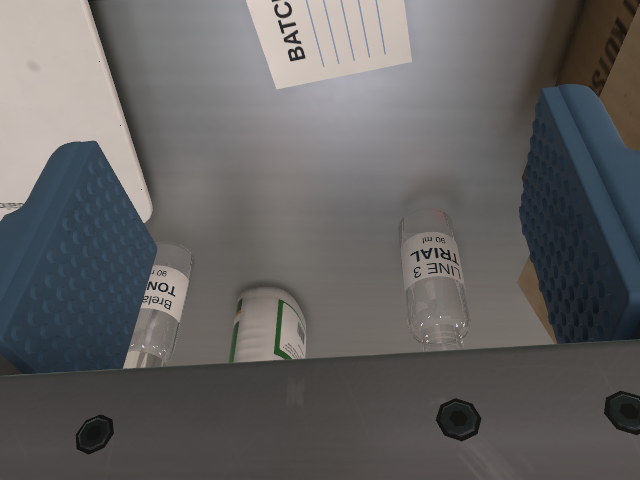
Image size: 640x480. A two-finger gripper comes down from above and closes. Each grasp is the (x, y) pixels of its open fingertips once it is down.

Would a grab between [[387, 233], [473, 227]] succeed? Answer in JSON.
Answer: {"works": false, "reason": "slips"}

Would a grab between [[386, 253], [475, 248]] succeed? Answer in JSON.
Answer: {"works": true}

